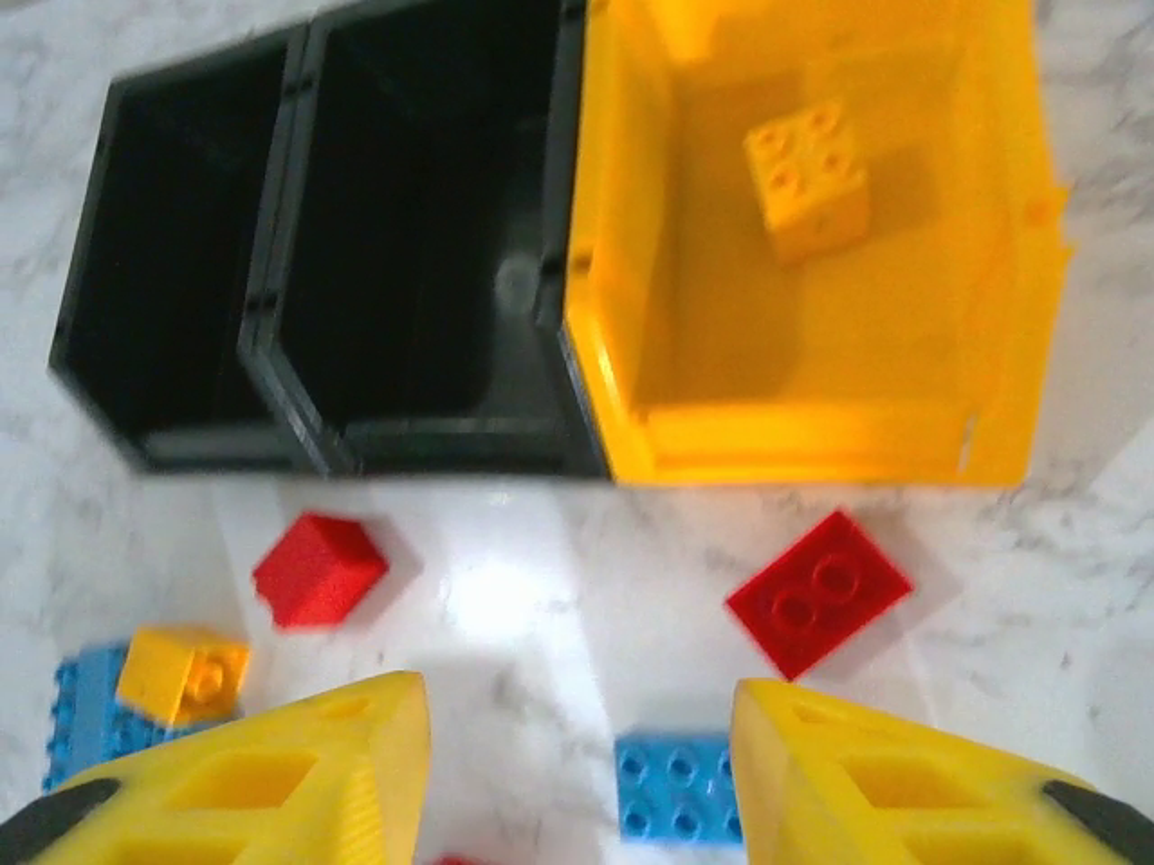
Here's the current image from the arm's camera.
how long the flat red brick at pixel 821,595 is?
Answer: 4.7 centimeters.
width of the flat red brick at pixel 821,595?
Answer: 3.0 centimeters.
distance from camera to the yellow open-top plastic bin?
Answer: 21.0 centimeters.
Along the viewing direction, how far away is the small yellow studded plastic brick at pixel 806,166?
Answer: 22.4 centimeters.
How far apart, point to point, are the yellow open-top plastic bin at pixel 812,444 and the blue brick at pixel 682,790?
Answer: 11.4 centimeters.
